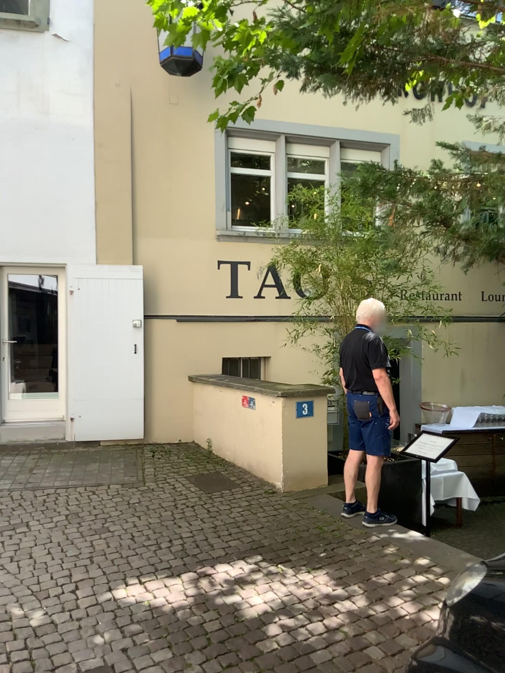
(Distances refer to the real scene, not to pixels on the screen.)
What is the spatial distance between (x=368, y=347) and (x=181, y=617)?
2280mm

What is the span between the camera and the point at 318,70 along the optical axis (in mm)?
4293

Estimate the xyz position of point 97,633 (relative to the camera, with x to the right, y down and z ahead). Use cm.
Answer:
(-81, 155, 288)

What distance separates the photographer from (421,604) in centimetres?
307

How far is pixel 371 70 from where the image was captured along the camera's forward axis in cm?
404

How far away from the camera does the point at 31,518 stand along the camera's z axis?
4.45 m

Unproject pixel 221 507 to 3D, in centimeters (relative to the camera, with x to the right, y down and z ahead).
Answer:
(-27, 145, 467)

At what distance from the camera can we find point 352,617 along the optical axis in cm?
296

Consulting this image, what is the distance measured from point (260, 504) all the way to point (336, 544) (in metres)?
0.99

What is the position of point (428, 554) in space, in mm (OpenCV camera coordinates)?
(1150, 1446, 3666)

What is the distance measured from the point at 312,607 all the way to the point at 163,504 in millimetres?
1985

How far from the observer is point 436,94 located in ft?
13.4

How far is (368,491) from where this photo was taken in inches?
170

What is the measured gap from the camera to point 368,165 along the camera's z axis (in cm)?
311

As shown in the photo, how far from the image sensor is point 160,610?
3.10m
